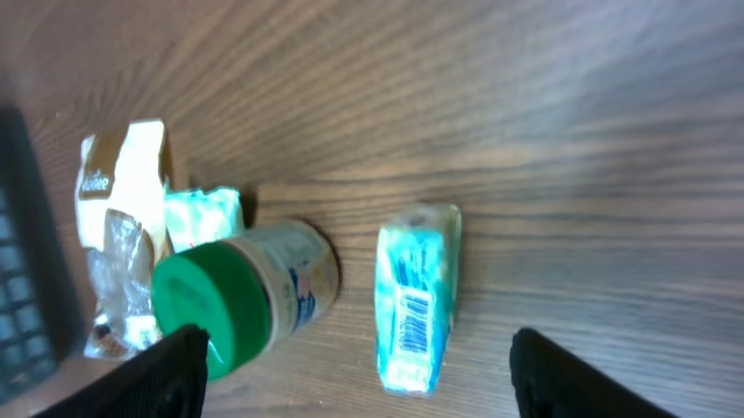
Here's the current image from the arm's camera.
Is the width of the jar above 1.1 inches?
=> yes
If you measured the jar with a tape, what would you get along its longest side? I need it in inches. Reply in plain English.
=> Tip to tip, the jar measures about 3.9 inches.
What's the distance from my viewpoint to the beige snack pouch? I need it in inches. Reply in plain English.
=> The beige snack pouch is at a depth of 12.0 inches.
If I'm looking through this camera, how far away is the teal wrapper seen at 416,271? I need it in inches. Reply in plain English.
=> By my estimate, the teal wrapper seen at 416,271 is 5.9 inches from the camera.
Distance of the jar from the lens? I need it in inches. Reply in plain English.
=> The jar appears at a camera distance of 7.0 inches.
